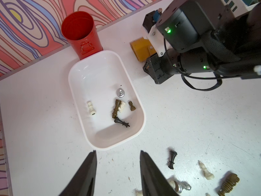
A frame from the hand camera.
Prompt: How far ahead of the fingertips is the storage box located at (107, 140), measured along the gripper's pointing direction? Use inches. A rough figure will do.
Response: approx. 7 in

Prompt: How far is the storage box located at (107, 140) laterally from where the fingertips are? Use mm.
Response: 29 mm left

